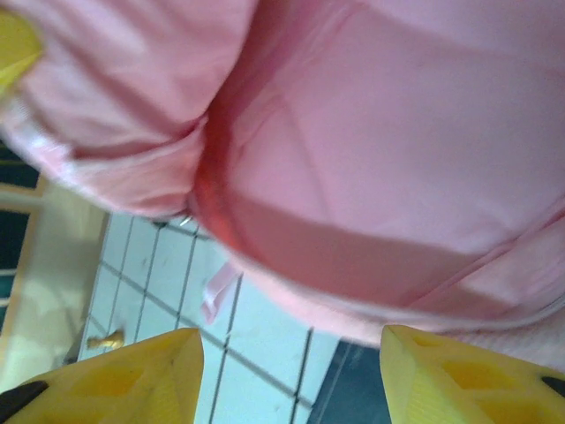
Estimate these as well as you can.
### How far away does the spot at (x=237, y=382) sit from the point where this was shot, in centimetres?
33.0 centimetres.

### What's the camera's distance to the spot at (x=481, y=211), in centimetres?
19.0 centimetres.

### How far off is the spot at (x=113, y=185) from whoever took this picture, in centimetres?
21.0 centimetres.

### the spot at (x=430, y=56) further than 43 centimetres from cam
No.

